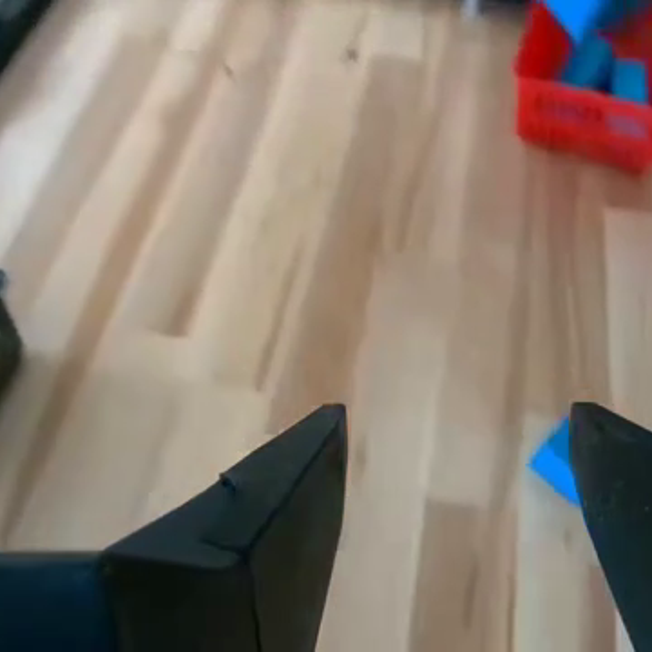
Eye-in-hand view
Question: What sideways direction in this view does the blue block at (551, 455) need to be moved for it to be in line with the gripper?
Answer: left

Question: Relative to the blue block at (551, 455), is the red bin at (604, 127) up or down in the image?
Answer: up

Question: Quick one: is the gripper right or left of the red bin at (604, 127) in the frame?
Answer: left

